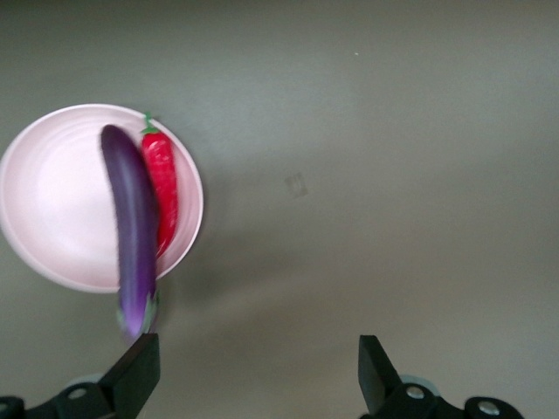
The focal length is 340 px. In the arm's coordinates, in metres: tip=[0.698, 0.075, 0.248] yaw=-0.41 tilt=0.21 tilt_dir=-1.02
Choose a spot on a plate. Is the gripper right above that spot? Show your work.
Plate: pixel (57, 207)
Spot straight below the gripper: (236, 222)
Offset right in the image: about -0.193 m
Offset up in the image: about 0.031 m
Image right, in the arm's axes = (cos(yaw), sin(yaw)) = (cos(-0.41), sin(-0.41)) = (0.917, -0.399)
Image up, in the arm's axes = (-sin(yaw), cos(yaw)) = (0.399, 0.917)
Move = offset right * image right + offset up * image up = -0.193 * (0.917, -0.399) + 0.031 * (0.399, 0.917) = (-0.165, 0.105) m
Target = tip + move = (0.698, 0.075) + (-0.165, 0.105) = (0.533, 0.180) m
Distance to move = sqrt((-0.165)^2 + 0.105^2) = 0.196 m
Lined up (within 0.02 m)? 0.196 >= 0.02, so no
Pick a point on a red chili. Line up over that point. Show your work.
Red chili: pixel (155, 143)
Spot straight below the gripper: (236, 222)
Offset right in the image: about -0.079 m
Offset up in the image: about 0.096 m
Image right, in the arm's axes = (cos(yaw), sin(yaw)) = (cos(-0.41), sin(-0.41)) = (0.917, -0.399)
Image up, in the arm's axes = (-sin(yaw), cos(yaw)) = (0.399, 0.917)
Move = offset right * image right + offset up * image up = -0.079 * (0.917, -0.399) + 0.096 * (0.399, 0.917) = (-0.034, 0.120) m
Target = tip + move = (0.698, 0.075) + (-0.034, 0.120) = (0.664, 0.195) m
Distance to move = sqrt((-0.034)^2 + 0.120^2) = 0.125 m
Lined up already (within 0.02 m)? 0.125 >= 0.02, so no
